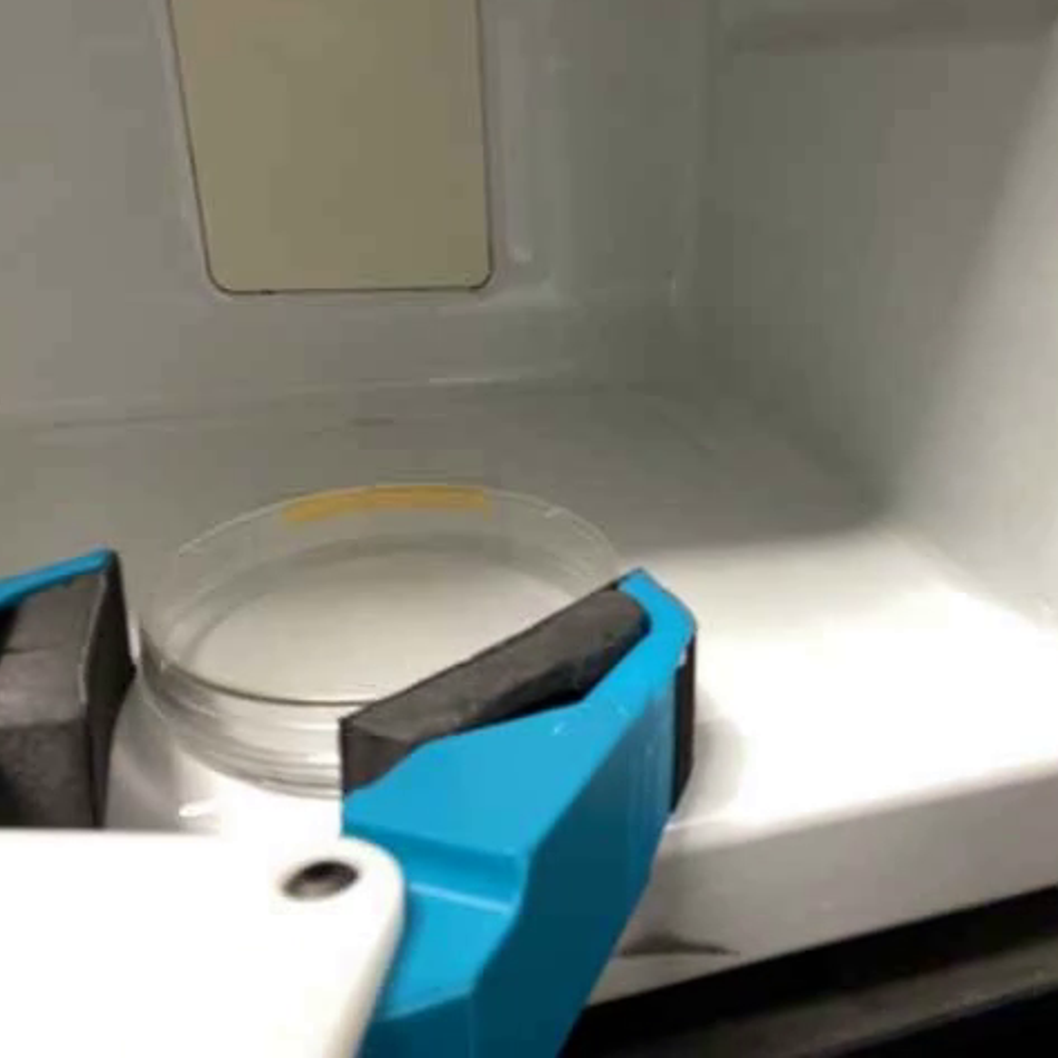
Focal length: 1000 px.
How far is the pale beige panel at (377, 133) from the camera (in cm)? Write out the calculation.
Actual size ≈ 10.7 cm
Opposite edges: (186, 142), (484, 129)
Size in pixels = √((484 − 186)² + (142 − 129)²) = 298 px
Distance = focal length × actual size ÷ size in pixels = 1000 × 10.7 ÷ 298 = 35.9 cm
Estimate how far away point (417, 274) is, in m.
0.41
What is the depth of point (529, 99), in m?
0.40
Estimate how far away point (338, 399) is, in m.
0.41
